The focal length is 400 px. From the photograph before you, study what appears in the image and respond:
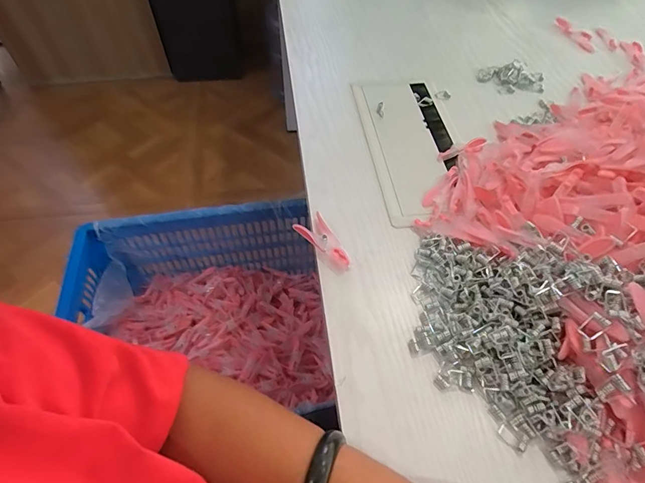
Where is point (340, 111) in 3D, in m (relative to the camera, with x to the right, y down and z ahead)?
(0.027, -0.200, 0.609)

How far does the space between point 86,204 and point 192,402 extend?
4.586 feet

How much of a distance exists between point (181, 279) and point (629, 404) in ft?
3.150

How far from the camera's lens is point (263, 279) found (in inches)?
43.28

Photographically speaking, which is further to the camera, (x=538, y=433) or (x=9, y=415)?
(x=538, y=433)

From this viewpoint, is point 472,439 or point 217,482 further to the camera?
point 472,439

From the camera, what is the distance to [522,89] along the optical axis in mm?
658

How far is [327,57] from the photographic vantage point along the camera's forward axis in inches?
28.47

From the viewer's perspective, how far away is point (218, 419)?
293 millimetres

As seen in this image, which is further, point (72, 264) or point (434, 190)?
point (72, 264)

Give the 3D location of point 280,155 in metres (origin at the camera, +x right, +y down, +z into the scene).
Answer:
(-0.179, -0.363, 1.673)

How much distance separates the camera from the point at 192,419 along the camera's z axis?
292mm

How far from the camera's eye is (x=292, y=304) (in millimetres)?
1062

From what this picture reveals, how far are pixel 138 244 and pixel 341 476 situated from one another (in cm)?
79.2

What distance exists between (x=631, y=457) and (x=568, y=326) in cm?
10.4

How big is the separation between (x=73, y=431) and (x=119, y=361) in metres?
0.056

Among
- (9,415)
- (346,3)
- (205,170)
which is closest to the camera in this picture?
(9,415)

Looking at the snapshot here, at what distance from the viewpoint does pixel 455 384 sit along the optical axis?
0.361 metres

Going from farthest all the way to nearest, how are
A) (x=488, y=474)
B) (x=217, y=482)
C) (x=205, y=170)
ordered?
(x=205, y=170)
(x=488, y=474)
(x=217, y=482)

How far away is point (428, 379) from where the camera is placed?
36.6 cm

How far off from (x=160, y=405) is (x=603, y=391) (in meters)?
0.336

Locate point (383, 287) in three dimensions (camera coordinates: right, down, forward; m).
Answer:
(0.065, 0.049, 0.422)

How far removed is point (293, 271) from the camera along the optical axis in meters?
1.160
